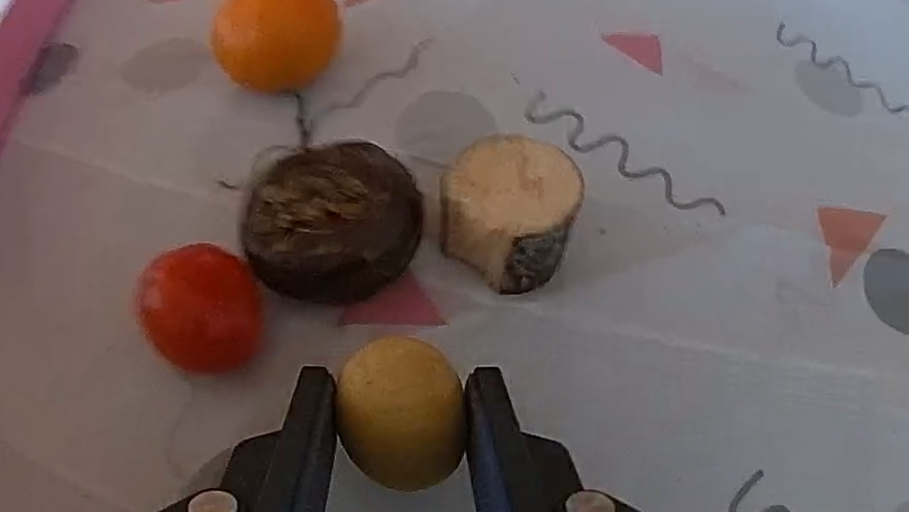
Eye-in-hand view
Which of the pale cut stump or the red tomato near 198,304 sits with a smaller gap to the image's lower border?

the red tomato

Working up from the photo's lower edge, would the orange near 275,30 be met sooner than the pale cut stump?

no

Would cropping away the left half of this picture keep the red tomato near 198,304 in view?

no

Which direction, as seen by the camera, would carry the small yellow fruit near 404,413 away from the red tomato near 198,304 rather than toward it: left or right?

right

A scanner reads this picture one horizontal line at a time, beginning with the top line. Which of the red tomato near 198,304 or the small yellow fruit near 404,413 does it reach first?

the red tomato

